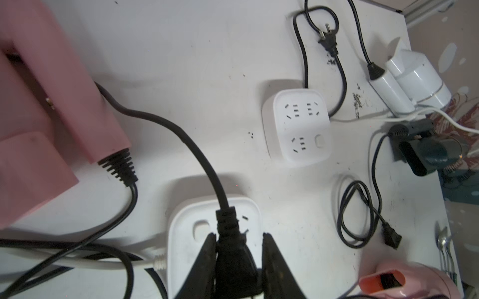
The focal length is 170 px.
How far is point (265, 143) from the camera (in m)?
0.233
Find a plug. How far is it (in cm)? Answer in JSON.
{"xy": [393, 238], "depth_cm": 30.4}
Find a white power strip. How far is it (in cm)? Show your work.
Location: (297, 123)
Edges: (290, 89), (304, 165)
Size in pixels = sqrt((304 - 290)**2 + (165 - 89)**2) = 77 px
True size ~ 9.6 cm
Distance = focal length * true size / size in pixels = 170 * 9.6 / 77 = 21.2 cm
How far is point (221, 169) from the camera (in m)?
0.204
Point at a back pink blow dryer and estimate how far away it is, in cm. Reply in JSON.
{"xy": [57, 59], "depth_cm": 12.3}
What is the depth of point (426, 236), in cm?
38.2
